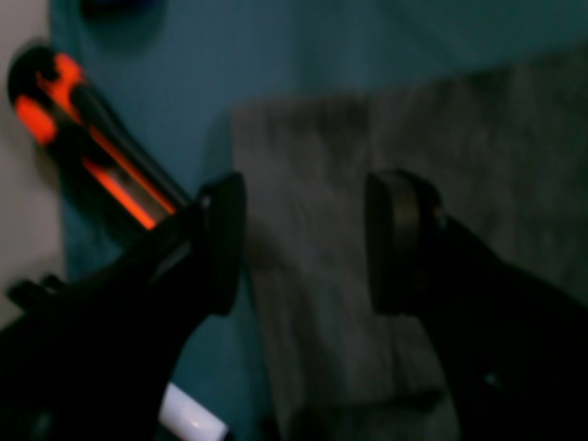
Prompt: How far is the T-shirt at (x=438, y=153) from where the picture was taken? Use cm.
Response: approximately 15.5 cm

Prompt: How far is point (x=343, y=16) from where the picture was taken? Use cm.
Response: approximately 16.5 cm

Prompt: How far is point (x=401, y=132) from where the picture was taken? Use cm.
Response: approximately 15.8 cm

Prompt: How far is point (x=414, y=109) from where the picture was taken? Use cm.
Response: approximately 15.7 cm

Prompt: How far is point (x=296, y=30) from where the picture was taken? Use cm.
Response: approximately 17.1 cm

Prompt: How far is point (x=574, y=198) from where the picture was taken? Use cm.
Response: approximately 14.2 cm

